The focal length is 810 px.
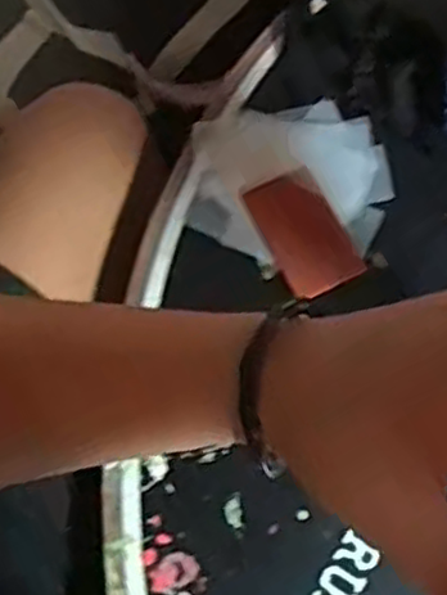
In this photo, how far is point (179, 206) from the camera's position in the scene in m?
0.554

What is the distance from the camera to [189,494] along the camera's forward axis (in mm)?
496

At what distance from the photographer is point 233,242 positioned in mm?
543

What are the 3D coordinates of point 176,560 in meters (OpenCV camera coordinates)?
(-0.025, 0.149, 0.485)

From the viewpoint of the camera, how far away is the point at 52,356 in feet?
1.061

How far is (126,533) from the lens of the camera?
491mm

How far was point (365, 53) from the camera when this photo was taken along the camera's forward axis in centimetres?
56.2

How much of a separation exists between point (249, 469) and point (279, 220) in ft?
0.539

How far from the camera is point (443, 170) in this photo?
539 millimetres

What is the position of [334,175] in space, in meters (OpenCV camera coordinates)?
(0.076, -0.083, 0.542)

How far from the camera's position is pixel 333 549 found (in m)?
0.476

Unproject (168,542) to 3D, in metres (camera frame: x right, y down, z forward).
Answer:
(-0.030, 0.140, 0.488)

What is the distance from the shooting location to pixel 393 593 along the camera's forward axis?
46.6 centimetres
